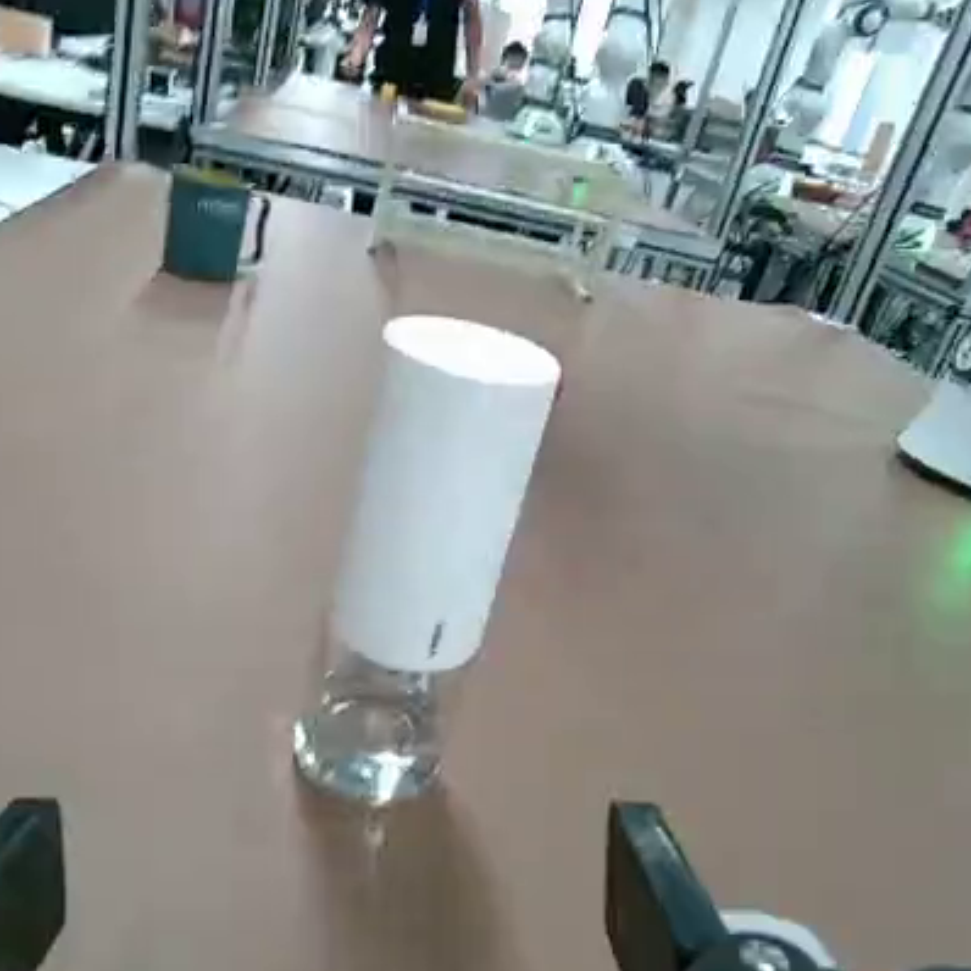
Is the white lid still farther away than 3 in along the line the tool tip is pointing? Return a boolean. Answer: True
How close are the fingertips to the glassy bottle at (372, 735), distance-wise? Give it in inches. Roughly is fine. Use a full sentence. Answer: The straight-line distance between the gripper tips and the glassy bottle is 8 in.
Relative to my gripper, is the white lid on the left or the right? Use a full sentence. Answer: To center on the white lid, the arm must translate right.
